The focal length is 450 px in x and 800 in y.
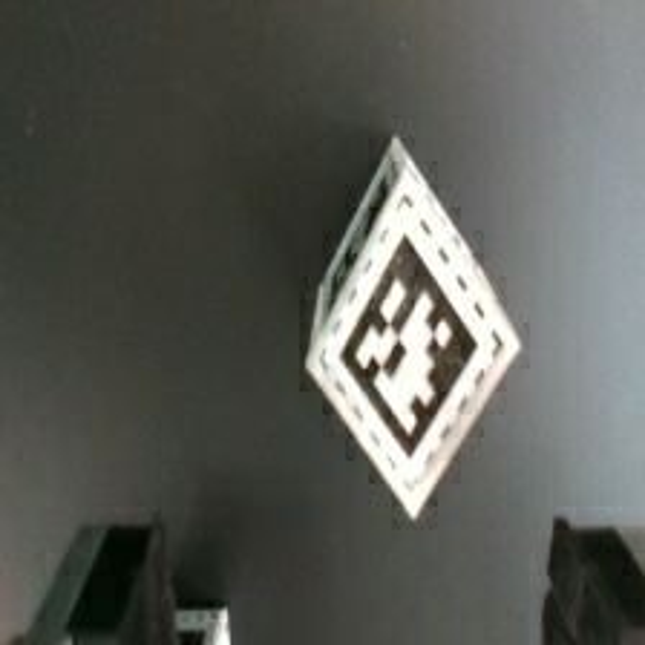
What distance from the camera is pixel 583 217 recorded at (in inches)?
4.53

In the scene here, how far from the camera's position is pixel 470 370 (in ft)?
0.304

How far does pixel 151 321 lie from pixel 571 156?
113 mm

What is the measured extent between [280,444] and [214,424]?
0.064 feet

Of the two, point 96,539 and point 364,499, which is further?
point 364,499

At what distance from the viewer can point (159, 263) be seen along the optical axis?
124 mm

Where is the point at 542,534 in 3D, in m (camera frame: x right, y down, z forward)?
(0.062, 0.035, 0.131)

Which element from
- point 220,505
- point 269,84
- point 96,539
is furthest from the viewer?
point 220,505

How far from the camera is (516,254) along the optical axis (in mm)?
118

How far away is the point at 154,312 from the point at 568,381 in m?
0.114

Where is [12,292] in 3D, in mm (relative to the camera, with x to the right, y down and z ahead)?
(-89, -4, 129)

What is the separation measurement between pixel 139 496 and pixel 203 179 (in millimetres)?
59

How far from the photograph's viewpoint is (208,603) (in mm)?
143

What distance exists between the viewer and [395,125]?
114 millimetres

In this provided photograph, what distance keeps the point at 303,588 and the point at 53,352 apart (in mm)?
83

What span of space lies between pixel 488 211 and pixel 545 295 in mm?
20

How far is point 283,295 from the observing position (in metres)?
0.124

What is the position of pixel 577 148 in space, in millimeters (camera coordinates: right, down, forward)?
(62, -23, 112)

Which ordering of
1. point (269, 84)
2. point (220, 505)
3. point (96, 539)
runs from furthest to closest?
1. point (220, 505)
2. point (269, 84)
3. point (96, 539)

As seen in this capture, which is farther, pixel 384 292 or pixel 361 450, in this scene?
pixel 361 450

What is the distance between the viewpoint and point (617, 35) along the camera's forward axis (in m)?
0.107

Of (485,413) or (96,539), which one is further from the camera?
(485,413)

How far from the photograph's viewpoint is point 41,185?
0.403ft
